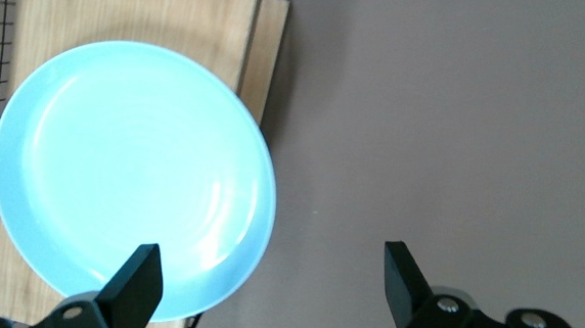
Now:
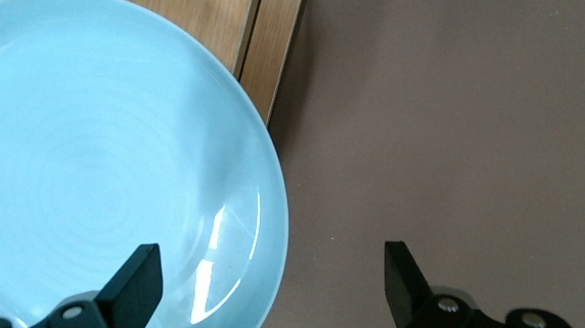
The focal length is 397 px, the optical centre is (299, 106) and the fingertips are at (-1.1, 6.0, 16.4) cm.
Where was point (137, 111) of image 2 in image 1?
[167, 119]
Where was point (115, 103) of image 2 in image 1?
[152, 114]
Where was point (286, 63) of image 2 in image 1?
[274, 73]
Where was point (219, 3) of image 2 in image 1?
[223, 44]
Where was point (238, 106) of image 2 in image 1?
[239, 115]
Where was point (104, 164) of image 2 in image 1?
[145, 156]
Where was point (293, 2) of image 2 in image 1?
[277, 25]
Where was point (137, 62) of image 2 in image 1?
[167, 86]
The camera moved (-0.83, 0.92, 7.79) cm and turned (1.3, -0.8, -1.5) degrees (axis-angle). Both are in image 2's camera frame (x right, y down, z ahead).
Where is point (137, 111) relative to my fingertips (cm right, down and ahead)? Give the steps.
Same point in image 1: (167, 119)
Lens distortion: small
Without the rotation = (167, 119) rotated by (-1.3, 0.8, 1.5) degrees = (173, 125)
Shift in x = 173 - 137 = 36 px
Pixels from centre = 173 - 299 = -126 px
Depth = (focal length · move right - pixels from centre · move ahead) / shift = (397 · (-0.83) - (-126) · 7.79) / 36 = (-329.51 - (-981.54)) / 36 = 652.03 / 36 = 18.1 cm
Right of the camera = (x - centre x) · depth / focal length = (137 - 299) · 18.1 / 397 = -7.4 cm
Down from the camera = (y - centre y) · depth / focal length = (111 - 106) · 18.1 / 397 = 0.2 cm
From the fingertips = (right, down, depth) - fingertips = (-7.4, 0.2, 18.1) - (-1.1, 6.0, 16.4) = (-6.3, -5.8, 1.7) cm
Would closing now pinch that exact spot? no
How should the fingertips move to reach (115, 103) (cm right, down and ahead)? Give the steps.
Same point in image 1: (152, 114)
Lens distortion: small
Without the rotation = (152, 114) rotated by (-1.3, 0.8, 1.5) degrees = (158, 119)
Shift in x = 158 - 115 = 43 px
Pixels from centre = 158 - 299 = -141 px
Depth = (focal length · move right - pixels from centre · move ahead) / shift = (397 · (-0.83) - (-141) · 7.79) / 43 = (-329.51 - (-1098.39)) / 43 = 768.88 / 43 = 17.9 cm
Right of the camera = (x - centre x) · depth / focal length = (115 - 299) · 17.9 / 397 = -8.3 cm
Down from the camera = (y - centre y) · depth / focal length = (103 - 106) · 17.9 / 397 = -0.1 cm
From the fingertips = (right, down, depth) - fingertips = (-8.3, -0.1, 17.9) - (-1.1, 6.0, 16.4) = (-7.2, -6.1, 1.5) cm
Would closing now pinch that exact spot? no
